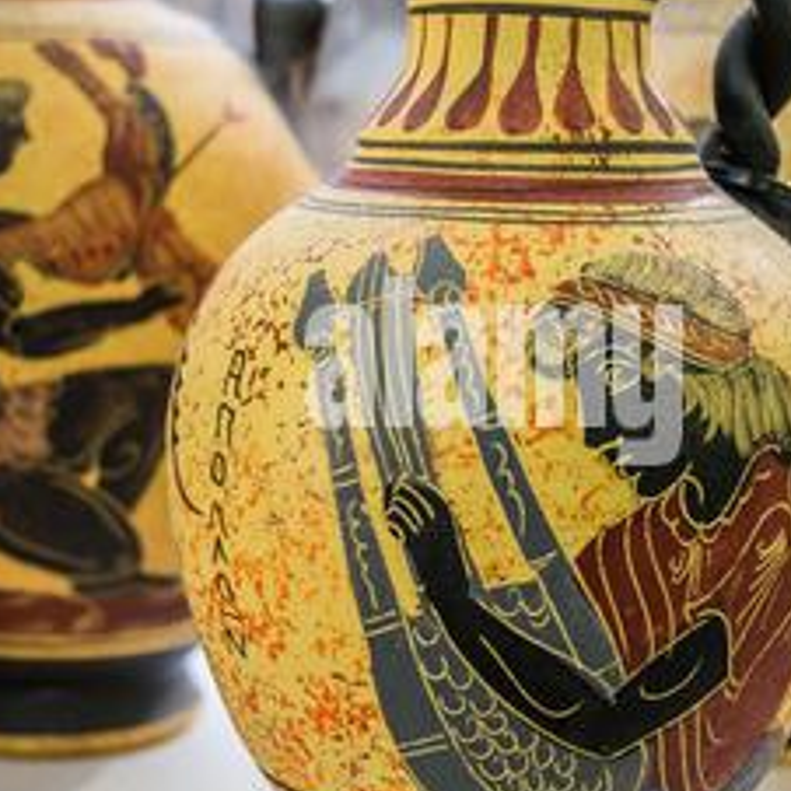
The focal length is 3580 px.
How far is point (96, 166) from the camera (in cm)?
78.3
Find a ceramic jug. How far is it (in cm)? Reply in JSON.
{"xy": [509, 474], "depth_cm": 63.2}
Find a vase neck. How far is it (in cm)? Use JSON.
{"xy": [526, 78], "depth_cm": 66.3}
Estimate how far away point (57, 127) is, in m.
0.78
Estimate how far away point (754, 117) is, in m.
0.69
